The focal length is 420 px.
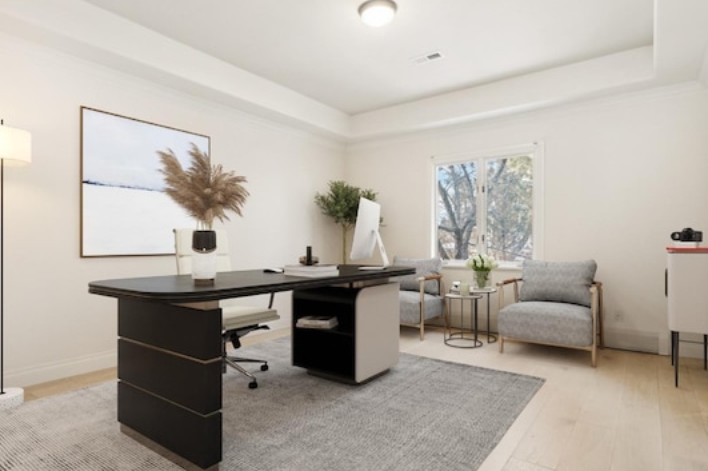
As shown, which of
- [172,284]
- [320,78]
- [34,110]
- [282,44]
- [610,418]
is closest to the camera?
[172,284]

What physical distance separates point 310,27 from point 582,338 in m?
3.48

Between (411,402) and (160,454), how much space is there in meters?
1.52

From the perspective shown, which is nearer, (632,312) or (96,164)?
(96,164)

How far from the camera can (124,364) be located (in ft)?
7.10

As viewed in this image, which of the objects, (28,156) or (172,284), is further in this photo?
(28,156)

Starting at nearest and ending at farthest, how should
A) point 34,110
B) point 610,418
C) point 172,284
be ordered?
point 172,284, point 610,418, point 34,110

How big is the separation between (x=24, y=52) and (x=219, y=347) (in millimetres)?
2858

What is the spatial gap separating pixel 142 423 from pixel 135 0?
2936mm

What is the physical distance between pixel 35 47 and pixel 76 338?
2.25 m

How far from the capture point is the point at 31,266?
119 inches

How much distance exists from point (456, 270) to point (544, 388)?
92.0 inches

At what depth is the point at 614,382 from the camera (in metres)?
3.26

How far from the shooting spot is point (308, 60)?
13.7ft

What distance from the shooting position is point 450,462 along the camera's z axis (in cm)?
200

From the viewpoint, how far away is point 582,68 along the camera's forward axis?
14.2 feet

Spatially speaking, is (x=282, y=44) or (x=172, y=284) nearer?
(x=172, y=284)

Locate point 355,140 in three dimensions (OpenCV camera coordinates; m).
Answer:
(0.01, -1.37, 6.15)

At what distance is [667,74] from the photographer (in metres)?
3.87

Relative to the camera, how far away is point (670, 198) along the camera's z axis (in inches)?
164

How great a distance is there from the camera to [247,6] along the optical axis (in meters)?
3.21

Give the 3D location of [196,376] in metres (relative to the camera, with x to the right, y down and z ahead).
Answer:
(-0.69, 0.62, 1.79)

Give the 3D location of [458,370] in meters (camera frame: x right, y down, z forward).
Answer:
(0.85, 1.11, 3.48)
